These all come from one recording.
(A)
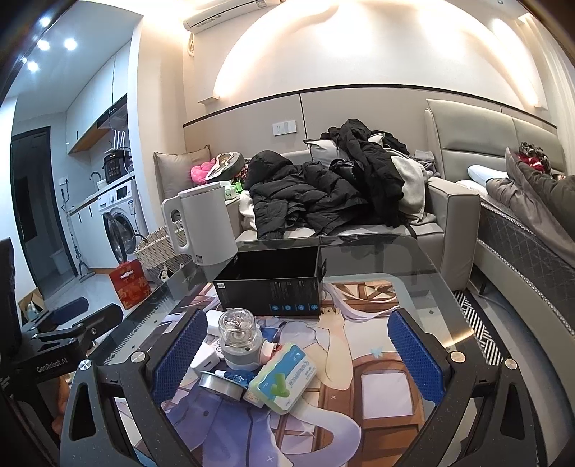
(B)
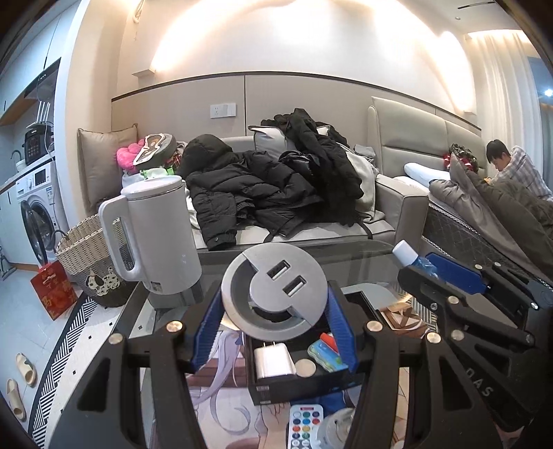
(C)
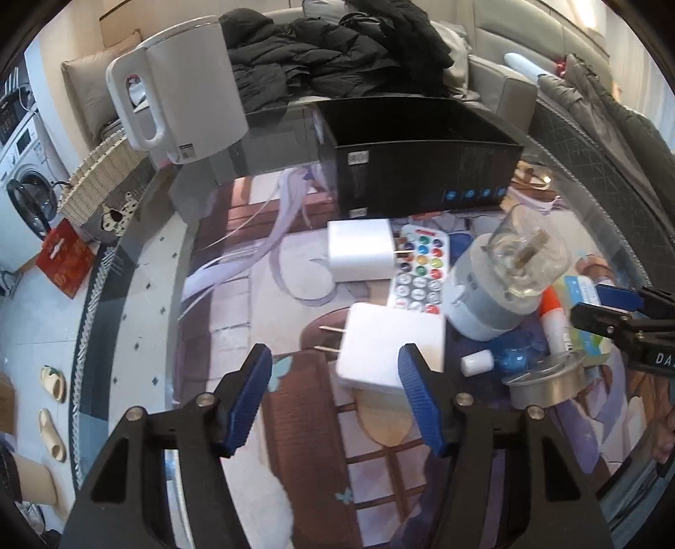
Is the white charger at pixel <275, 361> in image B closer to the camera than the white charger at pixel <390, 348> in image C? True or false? false
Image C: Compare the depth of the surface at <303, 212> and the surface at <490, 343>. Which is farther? the surface at <303, 212>
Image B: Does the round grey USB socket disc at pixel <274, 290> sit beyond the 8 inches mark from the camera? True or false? false
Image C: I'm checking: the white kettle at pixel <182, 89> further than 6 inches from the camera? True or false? true
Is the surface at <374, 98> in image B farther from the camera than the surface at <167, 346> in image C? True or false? true
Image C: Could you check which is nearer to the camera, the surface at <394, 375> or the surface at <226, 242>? the surface at <394, 375>
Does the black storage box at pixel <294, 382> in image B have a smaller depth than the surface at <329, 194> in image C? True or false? true
